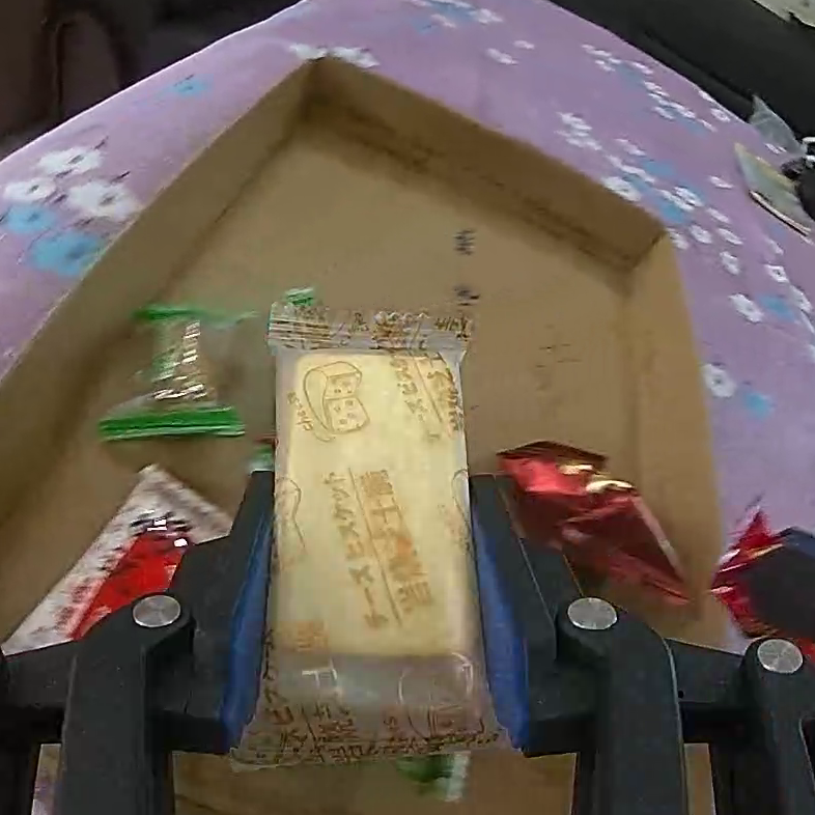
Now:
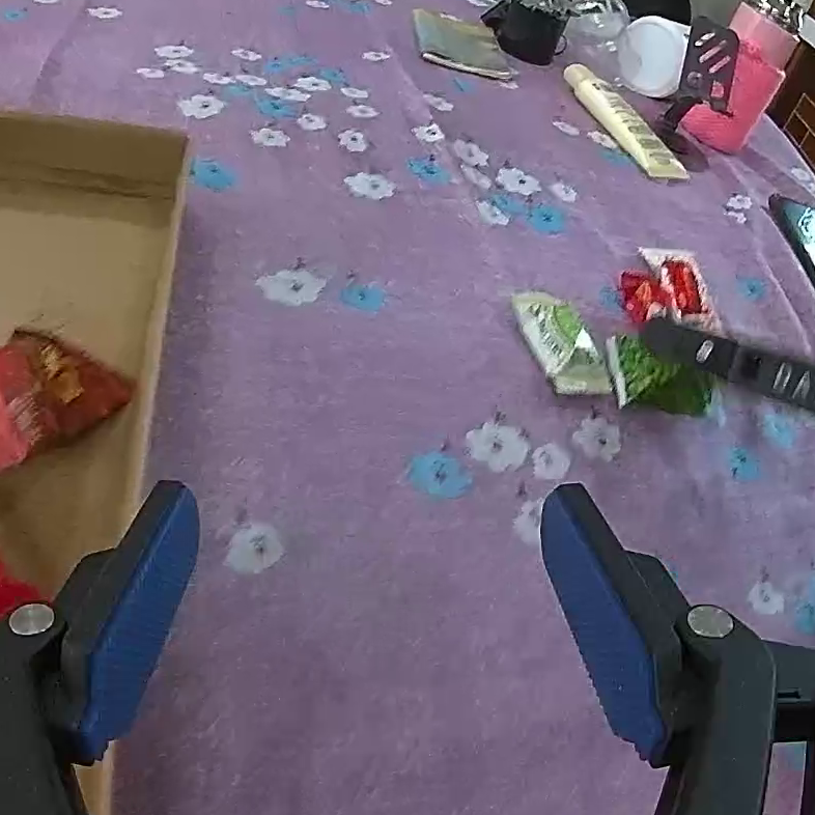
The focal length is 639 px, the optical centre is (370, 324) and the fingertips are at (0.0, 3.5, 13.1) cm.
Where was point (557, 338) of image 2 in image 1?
out of view
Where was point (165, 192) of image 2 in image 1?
[622, 264]
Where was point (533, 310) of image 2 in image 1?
out of view
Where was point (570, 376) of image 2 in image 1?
out of view
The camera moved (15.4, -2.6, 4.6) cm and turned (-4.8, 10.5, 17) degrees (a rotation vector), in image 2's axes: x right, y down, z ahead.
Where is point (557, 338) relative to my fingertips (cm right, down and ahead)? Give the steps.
In image 1: out of view, so can't triangulate
Depth by eye ≈ 28.0 cm
Right of the camera ≈ 8.4 cm
Down from the camera ≈ 0.6 cm
From the fingertips = (right, down, depth) - fingertips = (8.4, 0.6, 28.0) - (0.0, 3.5, 13.1) = (8.4, -2.9, 14.9) cm
Would the fingertips close on that exact spot? no
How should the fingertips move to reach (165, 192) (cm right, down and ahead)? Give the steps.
In image 1: (622, 264)
Lens distortion: too large to triangulate
Depth by eye ≈ 28.5 cm
Right of the camera ≈ -9.6 cm
Down from the camera ≈ -6.2 cm
From the fingertips = (right, down, depth) - fingertips = (-9.6, -6.2, 28.5) - (0.0, 3.5, 13.1) = (-9.6, -9.7, 15.4) cm
Would the fingertips close on that exact spot? no
